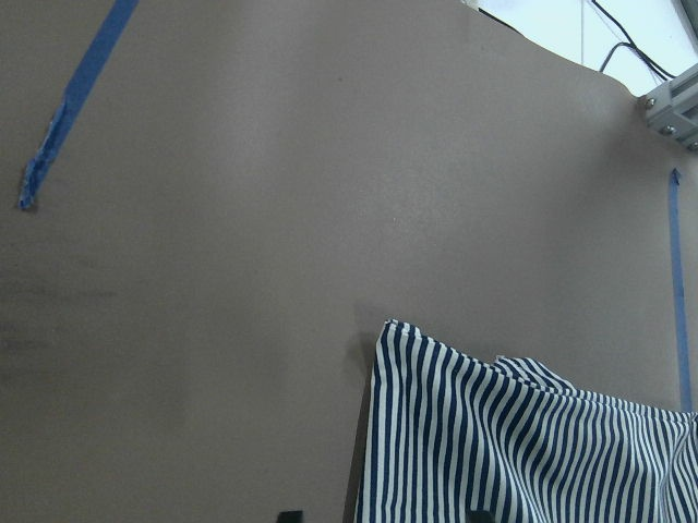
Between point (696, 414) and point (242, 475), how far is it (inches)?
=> 11.7
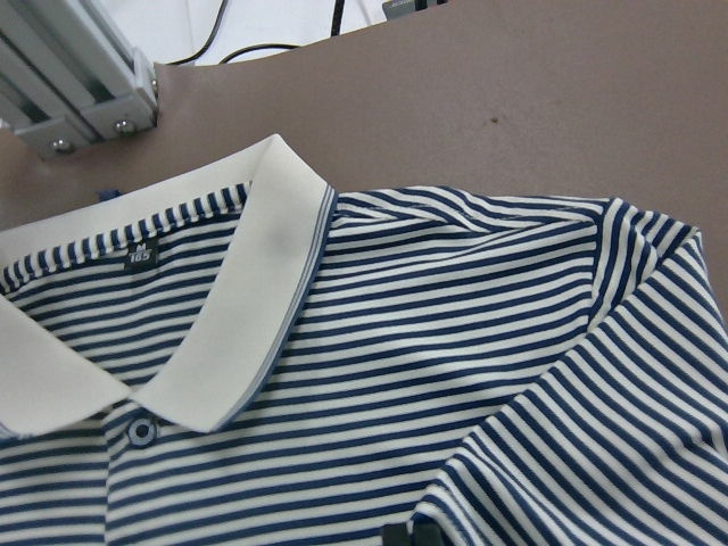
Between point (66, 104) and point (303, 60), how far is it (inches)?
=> 4.5
